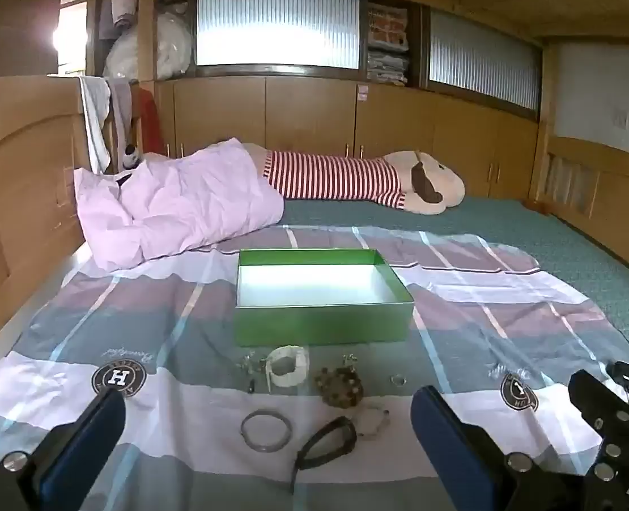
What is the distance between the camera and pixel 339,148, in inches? 57.5
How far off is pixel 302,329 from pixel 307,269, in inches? 7.9
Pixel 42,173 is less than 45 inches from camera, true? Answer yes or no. Yes.
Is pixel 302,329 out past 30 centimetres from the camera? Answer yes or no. Yes.
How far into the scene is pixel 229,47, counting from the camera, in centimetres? 127.5
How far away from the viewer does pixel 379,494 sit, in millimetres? 296
